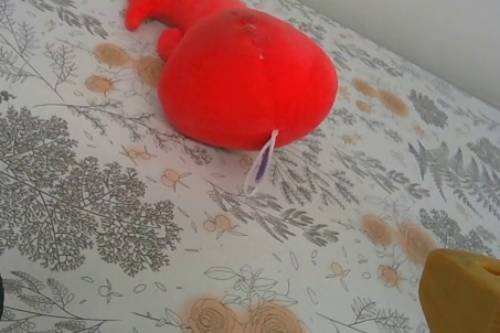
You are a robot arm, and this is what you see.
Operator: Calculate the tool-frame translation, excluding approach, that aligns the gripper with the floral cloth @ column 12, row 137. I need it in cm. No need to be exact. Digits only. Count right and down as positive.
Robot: (-12, 6)
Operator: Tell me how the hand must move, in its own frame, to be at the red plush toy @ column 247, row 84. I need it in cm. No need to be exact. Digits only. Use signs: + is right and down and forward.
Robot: (3, 3, 19)
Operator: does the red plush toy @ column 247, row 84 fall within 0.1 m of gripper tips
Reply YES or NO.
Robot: NO
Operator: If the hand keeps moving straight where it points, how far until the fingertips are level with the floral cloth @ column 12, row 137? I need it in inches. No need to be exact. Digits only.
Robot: 7
